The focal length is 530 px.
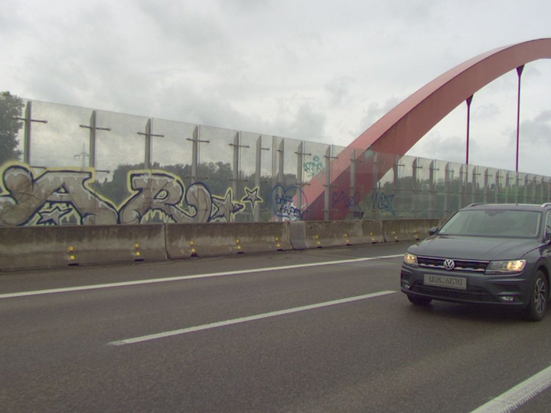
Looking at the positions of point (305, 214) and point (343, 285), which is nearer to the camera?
point (343, 285)

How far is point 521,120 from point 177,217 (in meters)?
37.0

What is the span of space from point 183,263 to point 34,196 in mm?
4313

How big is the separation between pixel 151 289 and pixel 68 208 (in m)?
6.01

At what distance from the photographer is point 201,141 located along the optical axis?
17.7m

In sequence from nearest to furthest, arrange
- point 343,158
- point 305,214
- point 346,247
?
point 346,247 < point 305,214 < point 343,158

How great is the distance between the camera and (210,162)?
17.9 m

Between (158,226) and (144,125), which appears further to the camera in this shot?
(144,125)

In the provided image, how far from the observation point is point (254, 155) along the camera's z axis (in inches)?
771

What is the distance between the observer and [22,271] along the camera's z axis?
11318mm

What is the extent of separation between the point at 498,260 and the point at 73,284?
7.10m

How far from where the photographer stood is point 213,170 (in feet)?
58.8

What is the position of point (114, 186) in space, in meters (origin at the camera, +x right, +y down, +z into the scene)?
(-4.80, -0.59, 15.15)

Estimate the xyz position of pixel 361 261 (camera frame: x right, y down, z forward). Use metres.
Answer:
(2.36, 1.50, 15.50)

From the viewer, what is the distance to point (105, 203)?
14815 mm

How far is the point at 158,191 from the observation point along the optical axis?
16263mm

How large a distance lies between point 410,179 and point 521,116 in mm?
21598

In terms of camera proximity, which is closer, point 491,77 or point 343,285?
point 343,285

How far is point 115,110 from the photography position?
14.9 m

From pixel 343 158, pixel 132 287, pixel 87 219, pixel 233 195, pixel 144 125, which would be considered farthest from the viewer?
pixel 343 158

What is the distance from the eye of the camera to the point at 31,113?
1315 centimetres

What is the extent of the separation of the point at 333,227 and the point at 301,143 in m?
3.54

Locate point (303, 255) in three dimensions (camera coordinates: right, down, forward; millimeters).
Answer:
(843, 1505, 17073)
